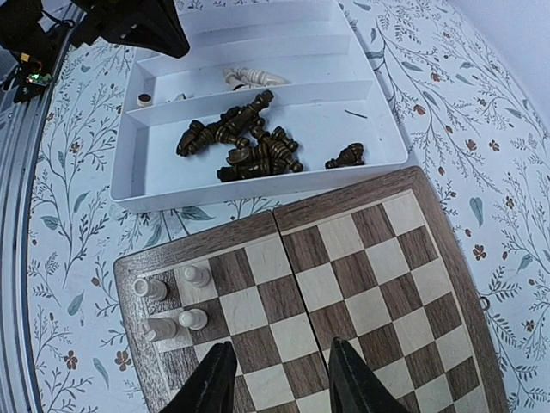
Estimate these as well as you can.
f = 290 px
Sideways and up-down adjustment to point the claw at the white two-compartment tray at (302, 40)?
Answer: Right 0.031 metres and up 0.130 metres
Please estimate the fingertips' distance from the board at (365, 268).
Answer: ~0.139 metres
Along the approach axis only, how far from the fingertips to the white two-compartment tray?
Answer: ~0.300 metres
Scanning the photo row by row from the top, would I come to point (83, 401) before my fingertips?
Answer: No
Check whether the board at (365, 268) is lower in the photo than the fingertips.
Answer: No
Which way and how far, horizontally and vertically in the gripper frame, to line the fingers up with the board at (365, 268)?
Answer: Right 0.068 metres and down 0.049 metres
